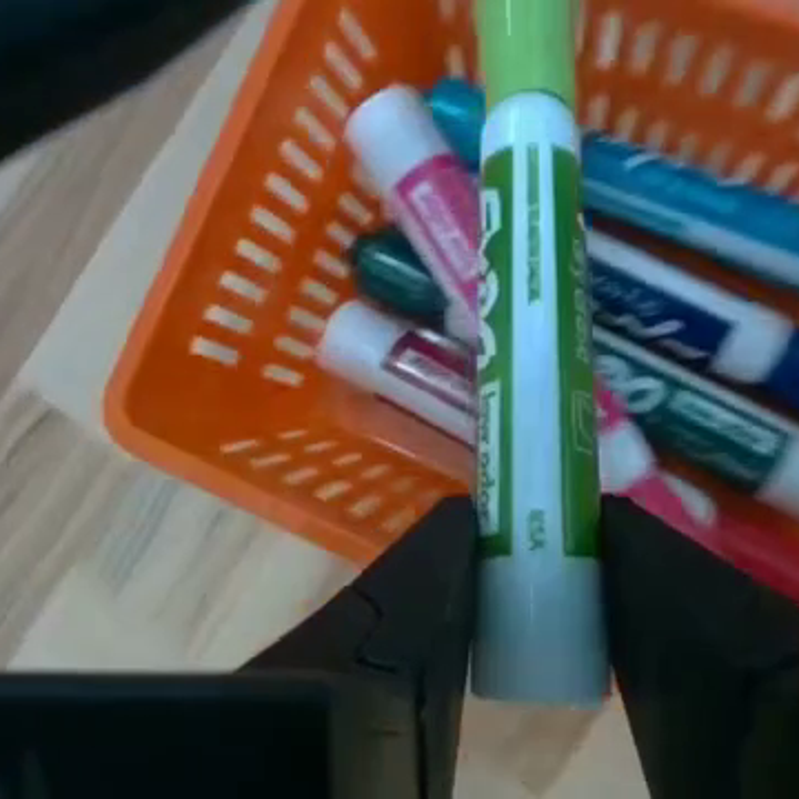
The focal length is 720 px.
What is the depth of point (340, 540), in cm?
12.2
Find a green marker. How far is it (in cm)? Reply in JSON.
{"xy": [540, 646], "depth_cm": 8.5}
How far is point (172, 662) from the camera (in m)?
0.183
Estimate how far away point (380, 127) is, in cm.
14.4
